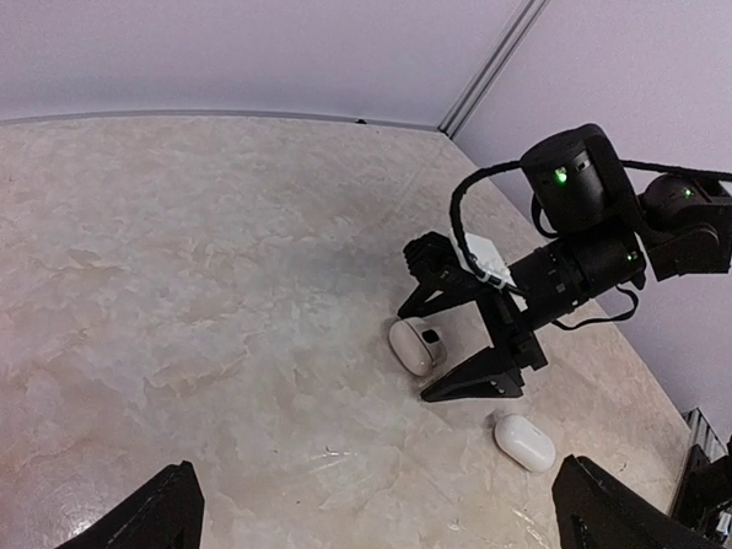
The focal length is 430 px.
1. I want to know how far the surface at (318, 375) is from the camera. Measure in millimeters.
approximately 321 millimeters
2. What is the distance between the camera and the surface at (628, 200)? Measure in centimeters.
approximately 26.3 centimeters
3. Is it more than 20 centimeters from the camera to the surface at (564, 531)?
no
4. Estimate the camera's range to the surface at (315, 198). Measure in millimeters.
approximately 468 millimeters
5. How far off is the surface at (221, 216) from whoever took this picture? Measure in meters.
approximately 0.383 meters
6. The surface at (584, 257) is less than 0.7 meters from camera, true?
yes
